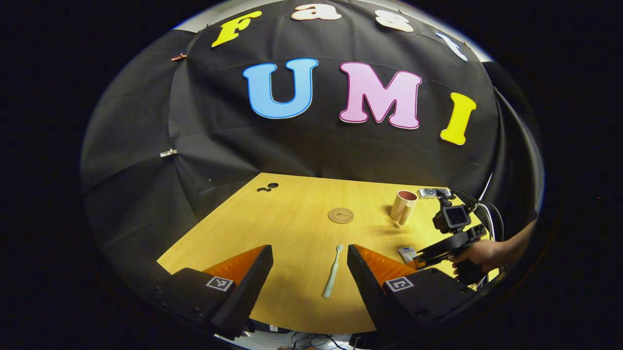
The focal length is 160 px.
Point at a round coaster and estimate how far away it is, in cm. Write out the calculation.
Pixel: (340, 215)
Edge pixels: (328, 215), (354, 215)
Size in pixels = 354 - 328 = 26 px
Real size ≈ 8.7 cm
Depth = focal length * real size / size in pixels = 160 * 8.7 / 26 = 53.5 cm
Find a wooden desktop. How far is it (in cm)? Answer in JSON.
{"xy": [291, 214], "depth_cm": 50.4}
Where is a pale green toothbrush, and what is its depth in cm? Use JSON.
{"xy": [333, 273], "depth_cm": 27.6}
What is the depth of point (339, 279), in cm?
26.2
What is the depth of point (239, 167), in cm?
75.9
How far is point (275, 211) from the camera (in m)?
0.511
